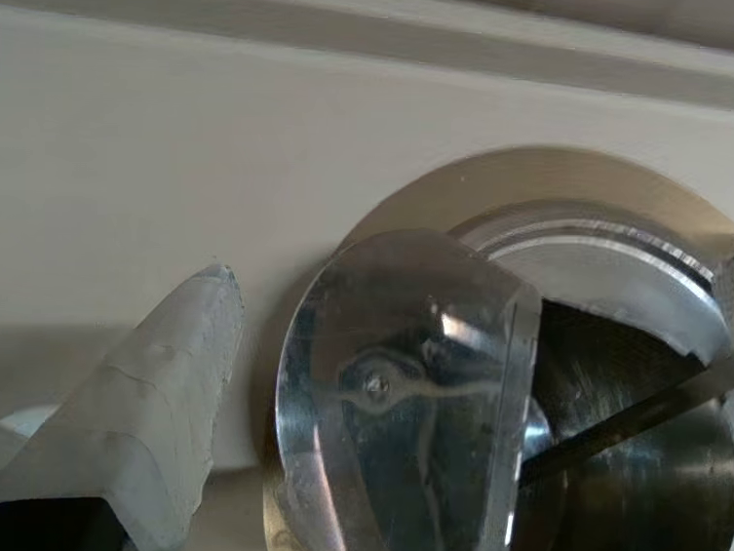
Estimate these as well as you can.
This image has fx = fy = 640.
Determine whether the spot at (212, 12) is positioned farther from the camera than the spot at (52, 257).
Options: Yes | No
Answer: Yes
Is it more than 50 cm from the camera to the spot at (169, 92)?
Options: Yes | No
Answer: No
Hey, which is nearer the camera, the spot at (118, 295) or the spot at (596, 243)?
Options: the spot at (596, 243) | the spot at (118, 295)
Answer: the spot at (118, 295)
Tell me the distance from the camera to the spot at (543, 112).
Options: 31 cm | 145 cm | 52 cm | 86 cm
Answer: 31 cm
